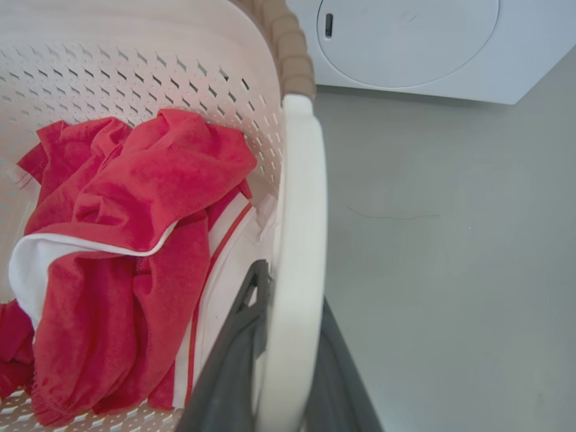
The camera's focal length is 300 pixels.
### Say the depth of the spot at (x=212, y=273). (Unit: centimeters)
17.0 cm

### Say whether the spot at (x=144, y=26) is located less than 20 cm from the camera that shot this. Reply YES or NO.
YES

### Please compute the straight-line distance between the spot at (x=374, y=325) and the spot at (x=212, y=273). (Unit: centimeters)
12.3 cm

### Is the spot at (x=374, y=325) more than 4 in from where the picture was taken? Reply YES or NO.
YES

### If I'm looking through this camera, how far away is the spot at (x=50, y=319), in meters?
0.134 m

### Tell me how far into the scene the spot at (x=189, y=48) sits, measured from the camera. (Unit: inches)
5.4 in

